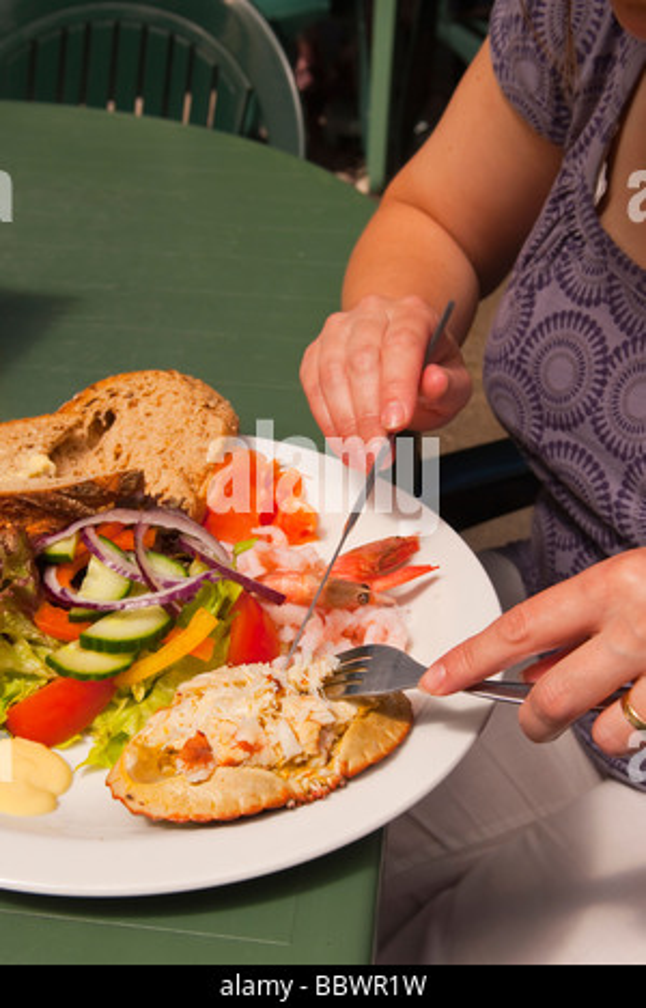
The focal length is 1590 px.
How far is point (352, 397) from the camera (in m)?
0.769
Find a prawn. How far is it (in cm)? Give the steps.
Position in the image: (354, 576)
Endpoints: (270, 586), (436, 567)
Size in the image = sqrt((436 - 270)^2 + (586 - 567)^2) = 167 px
Real size: about 7.7 cm
Distance = focal length * real size / size in the image = 1590 * 7.7 / 167 = 73.3 cm
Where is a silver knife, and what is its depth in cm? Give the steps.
Position in the image: (367, 492)
Endpoints: (285, 660), (453, 302)
Size in the image = sqrt((453 - 285)^2 + (660 - 302)^2) = 395 px
Real size: about 18.2 cm
Distance = focal length * real size / size in the image = 1590 * 18.2 / 395 = 73.3 cm
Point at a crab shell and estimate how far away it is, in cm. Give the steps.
Position in the image: (259, 780)
Endpoints: (115, 798), (408, 733)
Size in the image = sqrt((408 - 115)^2 + (798 - 733)^2) = 300 px
Real size: about 11.7 cm
Distance = focal length * real size / size in the image = 1590 * 11.7 / 300 = 62.0 cm
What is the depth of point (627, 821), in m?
0.766
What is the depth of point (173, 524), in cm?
72.5
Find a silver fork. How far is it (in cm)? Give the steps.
Position in the image: (408, 677)
Endpoints: (336, 670), (625, 692)
Size in the image = sqrt((625 - 336)^2 + (692 - 670)^2) = 290 px
Real size: about 12.0 cm
Distance = focal length * real size / size in the image = 1590 * 12.0 / 290 = 65.8 cm
